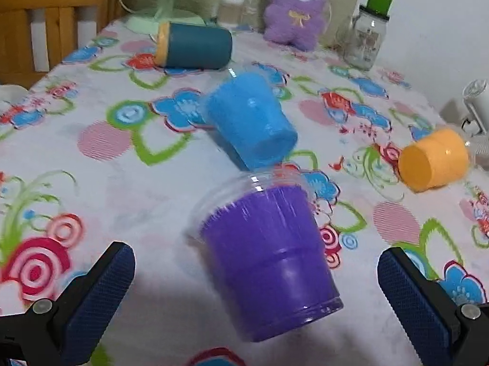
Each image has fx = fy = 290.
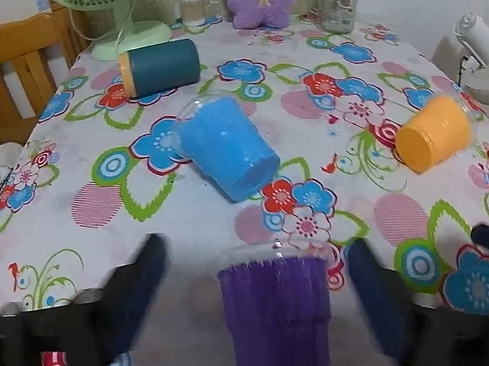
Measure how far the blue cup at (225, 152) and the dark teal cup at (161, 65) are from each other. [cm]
20.3
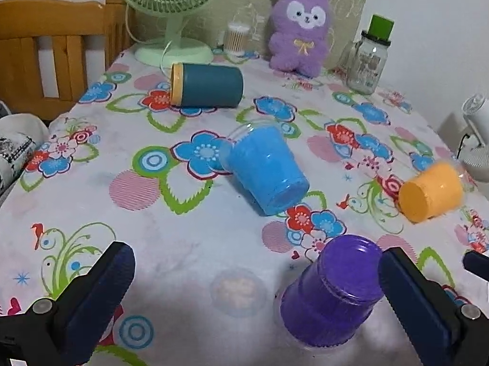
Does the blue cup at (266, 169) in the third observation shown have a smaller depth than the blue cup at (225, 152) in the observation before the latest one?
No
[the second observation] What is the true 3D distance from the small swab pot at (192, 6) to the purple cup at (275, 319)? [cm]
61.1
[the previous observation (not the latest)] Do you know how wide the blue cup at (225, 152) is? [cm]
6.2
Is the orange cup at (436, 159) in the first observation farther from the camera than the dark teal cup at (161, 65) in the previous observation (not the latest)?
No
